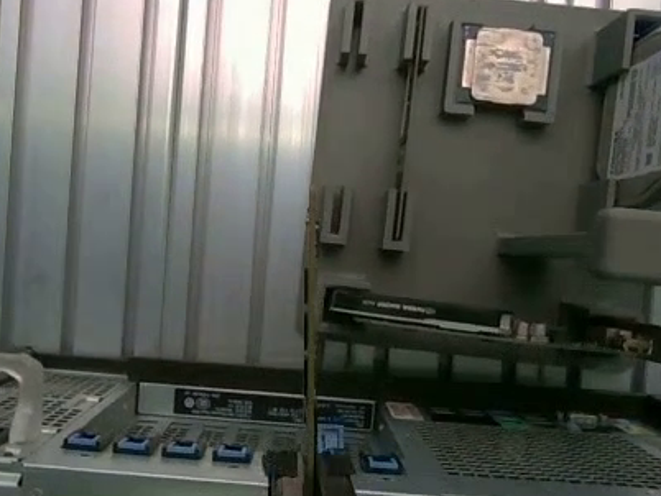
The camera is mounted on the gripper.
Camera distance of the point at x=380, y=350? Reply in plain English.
0.404 m, roughly.
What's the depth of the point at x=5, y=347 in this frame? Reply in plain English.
Depth: 0.393 m.
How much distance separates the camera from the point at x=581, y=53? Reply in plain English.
About 0.407 m.
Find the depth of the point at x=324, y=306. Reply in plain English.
Maybe 0.356 m.
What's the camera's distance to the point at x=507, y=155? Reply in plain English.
The camera is 0.403 m from the point at x=507, y=155.
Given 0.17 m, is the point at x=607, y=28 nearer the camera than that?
no
